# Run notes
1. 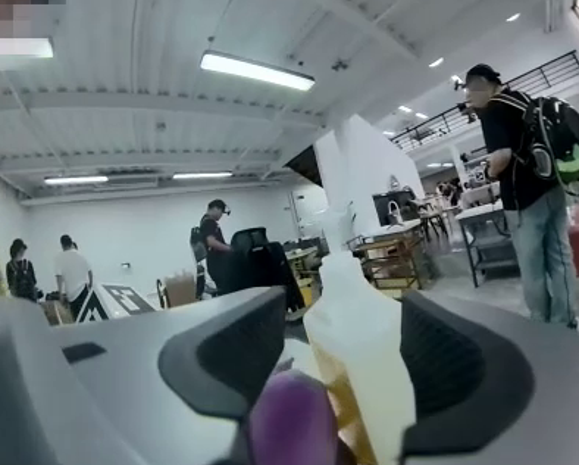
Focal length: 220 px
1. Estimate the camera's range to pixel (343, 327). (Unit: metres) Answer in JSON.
{"value_m": 0.17}
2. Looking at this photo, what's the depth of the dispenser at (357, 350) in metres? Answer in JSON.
{"value_m": 0.15}
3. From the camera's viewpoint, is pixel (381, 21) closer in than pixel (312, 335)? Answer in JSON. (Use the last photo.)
{"value": false}
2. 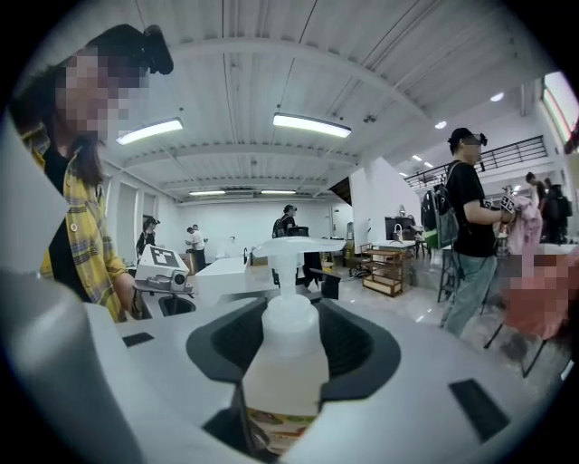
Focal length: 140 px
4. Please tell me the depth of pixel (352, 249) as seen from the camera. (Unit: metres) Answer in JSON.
{"value_m": 3.92}
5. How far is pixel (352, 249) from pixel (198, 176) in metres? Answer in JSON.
{"value_m": 5.19}
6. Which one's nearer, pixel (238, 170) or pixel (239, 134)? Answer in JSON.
{"value": "pixel (239, 134)"}
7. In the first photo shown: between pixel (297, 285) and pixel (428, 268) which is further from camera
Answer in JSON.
{"value": "pixel (428, 268)"}
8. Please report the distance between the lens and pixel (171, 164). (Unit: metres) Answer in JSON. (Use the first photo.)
{"value_m": 4.10}
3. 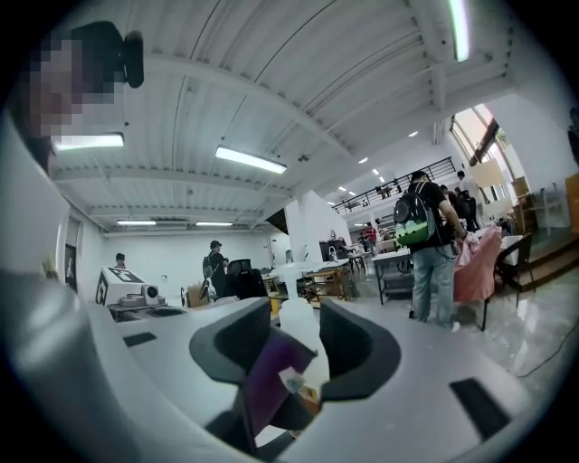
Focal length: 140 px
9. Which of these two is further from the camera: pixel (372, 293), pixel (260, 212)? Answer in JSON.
{"value": "pixel (260, 212)"}
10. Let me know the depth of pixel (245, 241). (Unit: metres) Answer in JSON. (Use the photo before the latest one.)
{"value_m": 5.15}
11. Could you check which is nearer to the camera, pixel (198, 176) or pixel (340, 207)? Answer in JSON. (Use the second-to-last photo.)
{"value": "pixel (198, 176)"}
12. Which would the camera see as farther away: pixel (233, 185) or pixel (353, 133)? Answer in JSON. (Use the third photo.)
{"value": "pixel (233, 185)"}
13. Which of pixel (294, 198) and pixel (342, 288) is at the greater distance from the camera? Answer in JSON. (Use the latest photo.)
{"value": "pixel (294, 198)"}
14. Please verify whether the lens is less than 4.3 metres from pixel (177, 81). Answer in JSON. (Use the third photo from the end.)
{"value": true}
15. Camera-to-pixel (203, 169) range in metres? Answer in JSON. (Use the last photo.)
{"value_m": 2.30}
